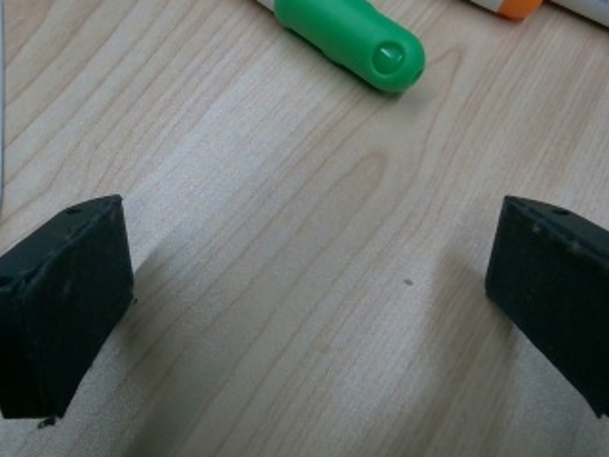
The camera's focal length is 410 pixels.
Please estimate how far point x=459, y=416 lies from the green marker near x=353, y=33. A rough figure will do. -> 10 cm
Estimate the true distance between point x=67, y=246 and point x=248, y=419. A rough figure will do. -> 5 cm
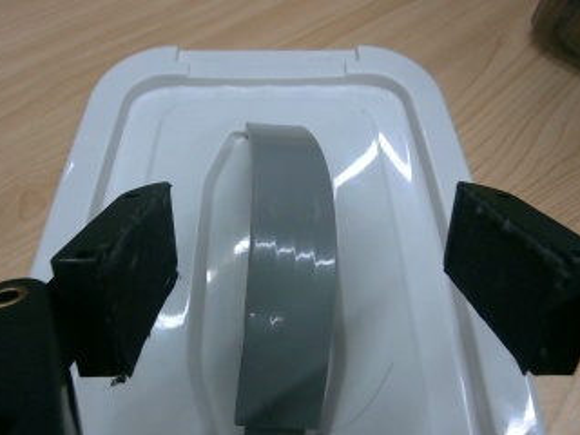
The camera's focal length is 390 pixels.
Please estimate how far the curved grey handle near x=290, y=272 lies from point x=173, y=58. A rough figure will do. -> 15 cm
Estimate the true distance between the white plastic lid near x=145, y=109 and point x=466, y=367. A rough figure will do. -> 17 cm
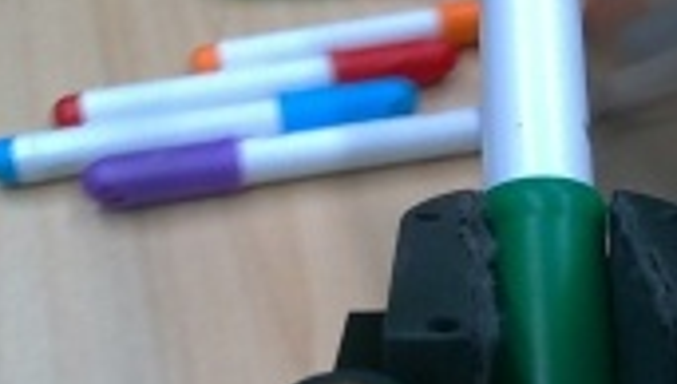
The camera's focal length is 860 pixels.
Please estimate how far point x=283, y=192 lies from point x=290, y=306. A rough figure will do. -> 4 cm
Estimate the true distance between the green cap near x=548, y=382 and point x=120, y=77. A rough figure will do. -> 26 cm
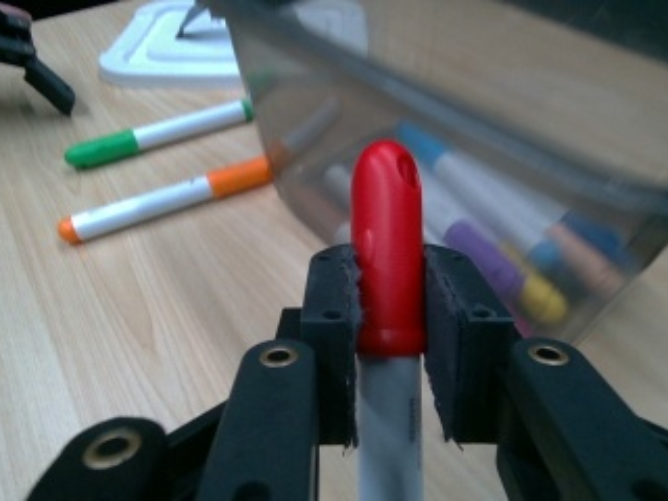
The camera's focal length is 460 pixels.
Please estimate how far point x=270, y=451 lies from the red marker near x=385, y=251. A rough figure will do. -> 5 cm
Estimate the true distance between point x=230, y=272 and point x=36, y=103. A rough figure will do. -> 27 cm
